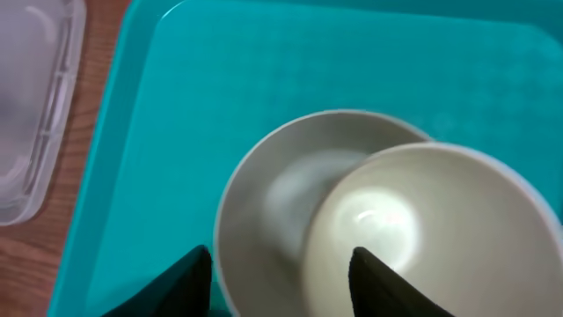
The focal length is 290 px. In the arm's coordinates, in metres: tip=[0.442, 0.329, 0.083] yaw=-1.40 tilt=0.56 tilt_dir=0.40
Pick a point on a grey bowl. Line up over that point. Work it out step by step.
Grey bowl: pixel (265, 202)
Where the gripper would land: (297, 231)
Gap right in the picture ≈ -0.017 m
Gap up in the picture ≈ 0.017 m
Picture right, in the arm's axes = (cos(yaw), sin(yaw)) = (cos(-1.40), sin(-1.40)) = (0.170, -0.985)
Picture up, in the arm's axes = (-sin(yaw), cos(yaw)) = (0.985, 0.170)
Move = gap right × picture right + gap up × picture up = -0.017 × (0.170, -0.985) + 0.017 × (0.985, 0.170) = (0.014, 0.020) m
Target = tip + move = (0.442, 0.329) + (0.014, 0.020) = (0.456, 0.349) m
Length of the move = √(0.014² + 0.020²) = 0.024 m
Already lined up (within 0.02 m)? 0.024 ≥ 0.02, so no
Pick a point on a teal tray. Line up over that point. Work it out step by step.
Teal tray: pixel (177, 106)
Where the gripper would land: (297, 231)
Gap right in the picture ≈ -0.086 m
Gap up in the picture ≈ 0.083 m
Picture right, in the arm's axes = (cos(yaw), sin(yaw)) = (cos(-1.40), sin(-1.40)) = (0.170, -0.985)
Picture up, in the arm's axes = (-sin(yaw), cos(yaw)) = (0.985, 0.170)
Move = gap right × picture right + gap up × picture up = -0.086 × (0.170, -0.985) + 0.083 × (0.985, 0.170) = (0.067, 0.099) m
Target = tip + move = (0.442, 0.329) + (0.067, 0.099) = (0.509, 0.428) m
Length of the move = √(0.067² + 0.099²) = 0.120 m
Already lined up (within 0.02 m)? 0.120 ≥ 0.02, so no
